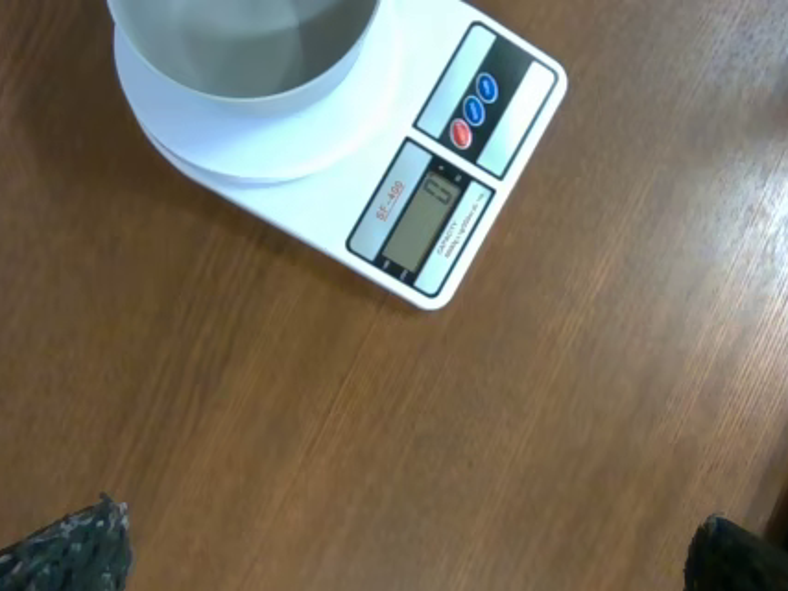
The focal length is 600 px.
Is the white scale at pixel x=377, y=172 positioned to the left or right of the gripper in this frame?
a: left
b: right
a: left
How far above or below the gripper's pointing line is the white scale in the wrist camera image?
up 10 millimetres
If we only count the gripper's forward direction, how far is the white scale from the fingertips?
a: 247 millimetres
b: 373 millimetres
a: 247 millimetres
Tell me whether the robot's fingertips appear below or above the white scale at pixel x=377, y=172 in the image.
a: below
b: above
a: below
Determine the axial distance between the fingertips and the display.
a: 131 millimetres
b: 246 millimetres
b: 246 millimetres
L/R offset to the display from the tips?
right 10 millimetres
